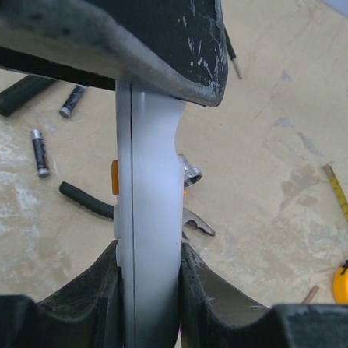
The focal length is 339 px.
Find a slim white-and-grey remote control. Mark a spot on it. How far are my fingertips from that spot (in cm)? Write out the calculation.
Where the fingertips would meet: at (153, 251), depth ~ 14.8 cm
Slim white-and-grey remote control: at (152, 195), depth ~ 9.4 cm
Ahead = object depth - fingertip depth = 9.4 - 14.8 = -5.4 cm
Right of the fingertips ~ 0.0 cm
Down from the fingertips ~ -2.5 cm
Total distance = sqrt(ahead**2 + right**2 + down**2) = sqrt((-5.4)**2 + 0.0**2 + (-2.5)**2) = 6.0 cm
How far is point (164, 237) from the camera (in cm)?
10.1
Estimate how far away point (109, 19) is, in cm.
5.8
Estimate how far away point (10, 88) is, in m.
0.292
